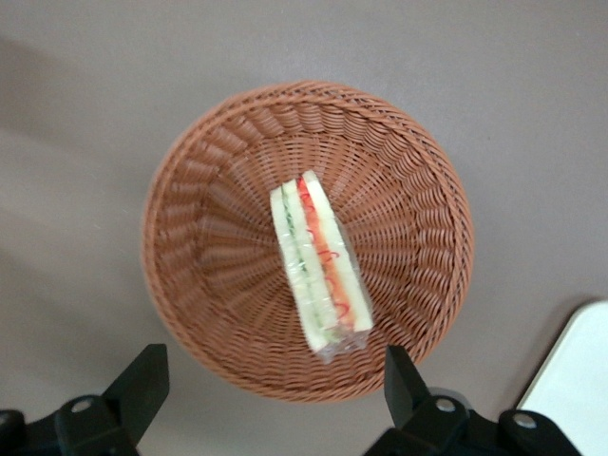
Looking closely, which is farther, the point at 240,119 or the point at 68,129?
the point at 68,129

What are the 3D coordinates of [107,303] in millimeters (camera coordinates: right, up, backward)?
(-220, -78, -405)

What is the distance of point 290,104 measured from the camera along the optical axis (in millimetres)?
305

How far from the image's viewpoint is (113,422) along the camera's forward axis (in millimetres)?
103

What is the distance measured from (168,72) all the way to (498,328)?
0.422 m

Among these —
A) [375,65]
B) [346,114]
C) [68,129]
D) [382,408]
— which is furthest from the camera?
[382,408]

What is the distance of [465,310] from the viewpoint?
0.385 metres

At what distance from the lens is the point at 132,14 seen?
342mm

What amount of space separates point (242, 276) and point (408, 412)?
0.278 meters

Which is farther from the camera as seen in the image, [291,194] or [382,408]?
[382,408]

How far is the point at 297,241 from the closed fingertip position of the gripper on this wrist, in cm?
14.3

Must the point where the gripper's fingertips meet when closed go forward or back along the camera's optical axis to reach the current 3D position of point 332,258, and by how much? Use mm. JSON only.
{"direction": "forward", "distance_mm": 120}

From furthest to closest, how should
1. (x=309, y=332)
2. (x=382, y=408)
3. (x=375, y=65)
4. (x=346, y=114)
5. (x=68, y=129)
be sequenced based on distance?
1. (x=382, y=408)
2. (x=68, y=129)
3. (x=375, y=65)
4. (x=346, y=114)
5. (x=309, y=332)

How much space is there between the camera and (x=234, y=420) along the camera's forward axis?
0.427m

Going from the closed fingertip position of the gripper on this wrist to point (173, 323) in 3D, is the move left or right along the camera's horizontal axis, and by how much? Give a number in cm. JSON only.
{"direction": "left", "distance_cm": 11.4}

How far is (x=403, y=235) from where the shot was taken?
1.167 feet

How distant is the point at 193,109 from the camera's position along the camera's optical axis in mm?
357

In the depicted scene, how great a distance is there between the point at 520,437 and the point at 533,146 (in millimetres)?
333

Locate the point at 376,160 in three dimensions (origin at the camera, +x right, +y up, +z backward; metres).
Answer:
(0.066, 0.069, -0.348)

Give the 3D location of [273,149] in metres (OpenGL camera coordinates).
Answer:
(-0.032, 0.079, -0.349)

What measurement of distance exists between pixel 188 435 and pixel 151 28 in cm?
44.3

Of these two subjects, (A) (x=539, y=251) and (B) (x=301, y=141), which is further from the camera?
(A) (x=539, y=251)

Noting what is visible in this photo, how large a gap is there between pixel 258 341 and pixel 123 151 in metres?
0.239

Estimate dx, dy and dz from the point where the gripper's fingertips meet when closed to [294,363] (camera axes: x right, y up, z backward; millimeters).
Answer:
(-1, -82, -215)

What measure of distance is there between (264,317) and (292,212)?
131 millimetres

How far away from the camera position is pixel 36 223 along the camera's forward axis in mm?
390

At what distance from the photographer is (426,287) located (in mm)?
348
